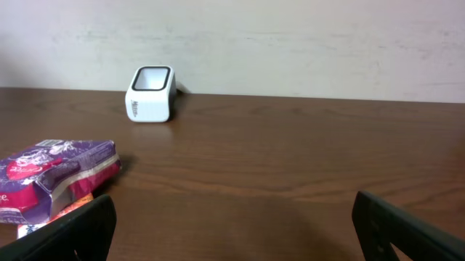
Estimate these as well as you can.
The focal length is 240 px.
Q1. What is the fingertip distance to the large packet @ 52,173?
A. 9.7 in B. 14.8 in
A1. A. 9.7 in

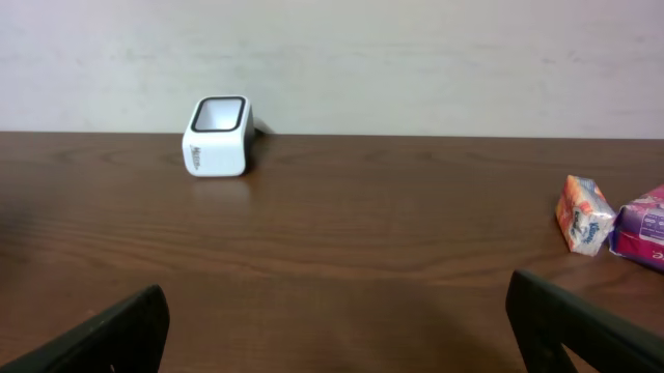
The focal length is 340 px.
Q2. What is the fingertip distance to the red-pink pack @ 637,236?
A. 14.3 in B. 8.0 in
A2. A. 14.3 in

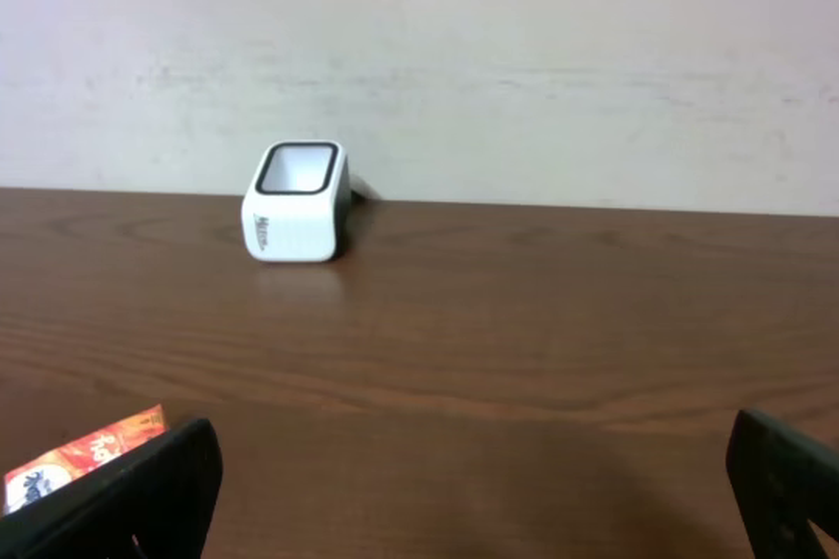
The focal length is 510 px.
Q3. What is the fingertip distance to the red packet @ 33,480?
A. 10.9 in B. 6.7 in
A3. A. 10.9 in

